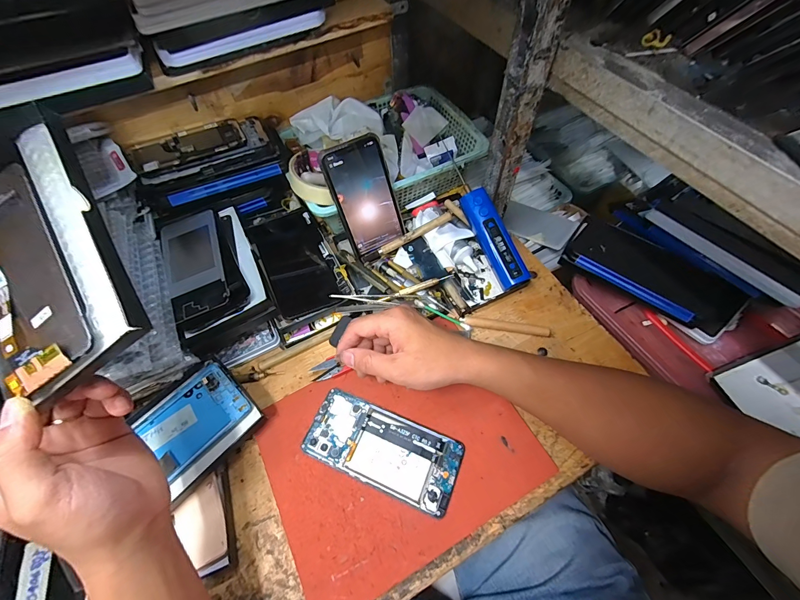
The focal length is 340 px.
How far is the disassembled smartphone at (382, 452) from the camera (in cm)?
34.4
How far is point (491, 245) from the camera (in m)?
0.420
